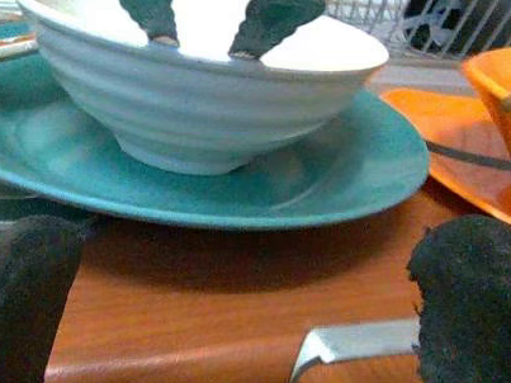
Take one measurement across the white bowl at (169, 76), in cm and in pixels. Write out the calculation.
Actual size ≈ 11.5 cm
Endpoints: (47, 60), (350, 100)
Size in the image = √((350 - 47)² + (100 - 60)²) = 306 px
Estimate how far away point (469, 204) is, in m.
0.25
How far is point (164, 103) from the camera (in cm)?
17.1
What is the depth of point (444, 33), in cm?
47.0
